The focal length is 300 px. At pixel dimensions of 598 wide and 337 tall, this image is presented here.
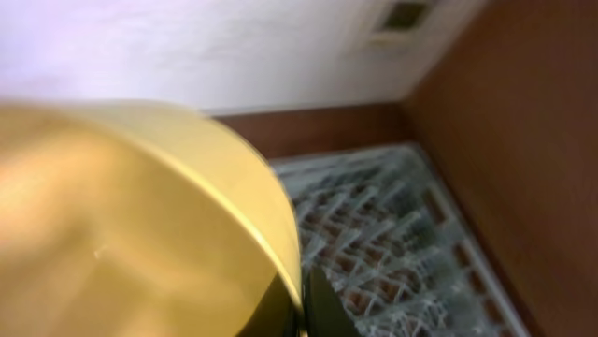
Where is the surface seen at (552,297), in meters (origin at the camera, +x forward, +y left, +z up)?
(0.439, -0.375, -0.189)

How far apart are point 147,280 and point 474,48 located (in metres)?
0.615

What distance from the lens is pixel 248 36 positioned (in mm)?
446

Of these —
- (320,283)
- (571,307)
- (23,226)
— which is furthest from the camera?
(571,307)

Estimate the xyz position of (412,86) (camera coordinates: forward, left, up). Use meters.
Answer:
(0.680, -0.261, 0.182)

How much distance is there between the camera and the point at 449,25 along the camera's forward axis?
566 millimetres

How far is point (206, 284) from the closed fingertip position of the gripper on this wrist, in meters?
0.054

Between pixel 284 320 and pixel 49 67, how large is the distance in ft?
1.564

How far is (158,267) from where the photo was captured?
0.432 feet

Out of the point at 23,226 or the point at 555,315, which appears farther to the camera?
the point at 555,315

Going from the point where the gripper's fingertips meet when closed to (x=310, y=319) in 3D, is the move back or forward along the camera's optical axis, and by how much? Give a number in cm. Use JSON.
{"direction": "back", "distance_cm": 3.3}

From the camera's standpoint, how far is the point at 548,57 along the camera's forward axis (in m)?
0.432

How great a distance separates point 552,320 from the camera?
44.1 centimetres

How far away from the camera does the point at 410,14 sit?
50.8cm

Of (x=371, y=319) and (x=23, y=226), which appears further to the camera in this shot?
(x=371, y=319)

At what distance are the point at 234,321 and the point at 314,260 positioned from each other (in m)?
0.313

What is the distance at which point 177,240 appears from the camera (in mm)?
128

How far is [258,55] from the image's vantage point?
1.582ft

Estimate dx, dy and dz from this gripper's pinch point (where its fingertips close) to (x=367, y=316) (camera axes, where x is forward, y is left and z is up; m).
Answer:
(0.309, -0.096, -0.165)

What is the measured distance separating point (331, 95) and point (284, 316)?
0.608 meters

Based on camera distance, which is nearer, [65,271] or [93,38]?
[65,271]

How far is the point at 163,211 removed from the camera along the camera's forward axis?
0.124 meters

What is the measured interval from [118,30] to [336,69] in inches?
14.11

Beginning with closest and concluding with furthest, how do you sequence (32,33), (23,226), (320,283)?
(320,283) → (23,226) → (32,33)

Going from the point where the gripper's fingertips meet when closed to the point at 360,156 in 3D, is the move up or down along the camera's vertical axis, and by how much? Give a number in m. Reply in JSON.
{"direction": "up", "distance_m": 0.052}

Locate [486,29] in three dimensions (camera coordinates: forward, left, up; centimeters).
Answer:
(51.4, -32.5, 23.6)

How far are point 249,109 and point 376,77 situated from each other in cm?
26.7
